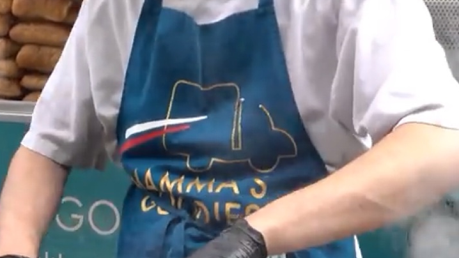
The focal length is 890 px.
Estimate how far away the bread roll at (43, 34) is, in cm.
329.9
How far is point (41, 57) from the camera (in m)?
3.303
